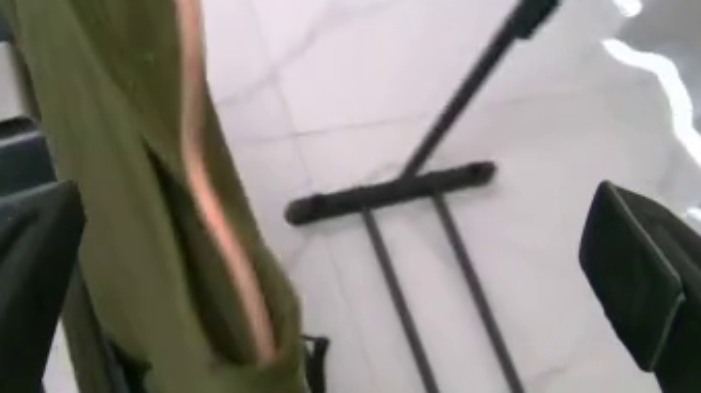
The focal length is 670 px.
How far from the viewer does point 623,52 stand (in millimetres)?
1521

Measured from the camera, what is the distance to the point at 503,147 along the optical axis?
134.2 cm

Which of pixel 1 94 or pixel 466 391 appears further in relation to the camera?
pixel 466 391

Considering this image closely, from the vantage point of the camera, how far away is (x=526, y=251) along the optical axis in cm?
125.8

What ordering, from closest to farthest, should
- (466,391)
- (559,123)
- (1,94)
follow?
(1,94)
(466,391)
(559,123)

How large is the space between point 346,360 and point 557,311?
0.401 meters

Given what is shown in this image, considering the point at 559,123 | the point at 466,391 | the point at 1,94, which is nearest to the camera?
the point at 1,94

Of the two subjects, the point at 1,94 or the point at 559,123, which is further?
the point at 559,123

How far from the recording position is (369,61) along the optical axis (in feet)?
4.421

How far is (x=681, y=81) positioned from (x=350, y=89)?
0.716 meters

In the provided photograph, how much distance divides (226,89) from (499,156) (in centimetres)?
53.6

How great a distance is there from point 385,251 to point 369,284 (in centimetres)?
6.9

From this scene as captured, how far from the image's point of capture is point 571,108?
1428 millimetres

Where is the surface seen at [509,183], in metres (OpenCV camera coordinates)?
(0.297, -0.025, 1.311)

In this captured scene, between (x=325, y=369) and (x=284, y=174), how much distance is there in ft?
1.140

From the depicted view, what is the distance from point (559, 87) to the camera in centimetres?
144.2

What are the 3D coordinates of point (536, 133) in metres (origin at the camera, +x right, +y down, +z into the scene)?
(0.364, -0.125, 1.379)

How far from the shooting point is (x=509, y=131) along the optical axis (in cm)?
136.3

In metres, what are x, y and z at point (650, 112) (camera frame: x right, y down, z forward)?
(0.620, -0.174, 1.470)

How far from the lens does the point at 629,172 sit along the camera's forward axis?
138.8 centimetres

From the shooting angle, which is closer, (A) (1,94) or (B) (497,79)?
(A) (1,94)

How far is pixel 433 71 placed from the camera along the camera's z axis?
1377 mm

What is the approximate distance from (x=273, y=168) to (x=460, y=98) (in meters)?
0.381
